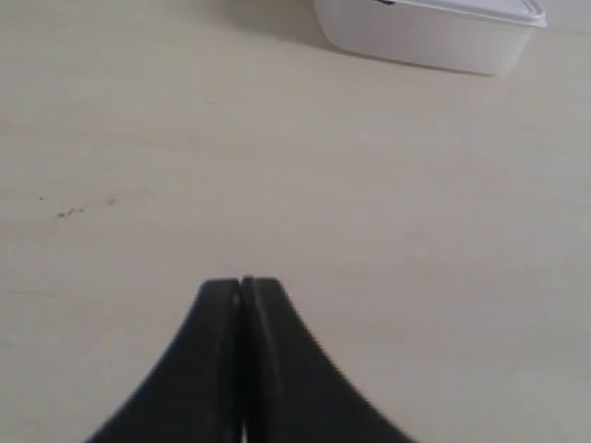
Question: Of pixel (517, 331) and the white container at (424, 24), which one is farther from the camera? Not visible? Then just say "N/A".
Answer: The white container at (424, 24) is further away.

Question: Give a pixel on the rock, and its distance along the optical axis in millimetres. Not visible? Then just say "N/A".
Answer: N/A

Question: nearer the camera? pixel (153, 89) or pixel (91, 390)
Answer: Going with pixel (91, 390).

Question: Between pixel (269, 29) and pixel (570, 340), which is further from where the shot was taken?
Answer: It would be pixel (269, 29).

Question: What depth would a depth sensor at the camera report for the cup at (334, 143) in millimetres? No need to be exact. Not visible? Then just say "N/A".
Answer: N/A

